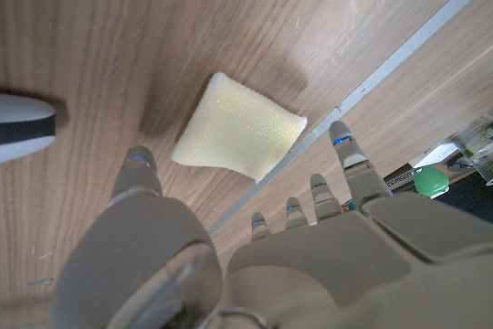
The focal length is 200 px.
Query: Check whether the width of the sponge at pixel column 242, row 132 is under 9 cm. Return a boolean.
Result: True
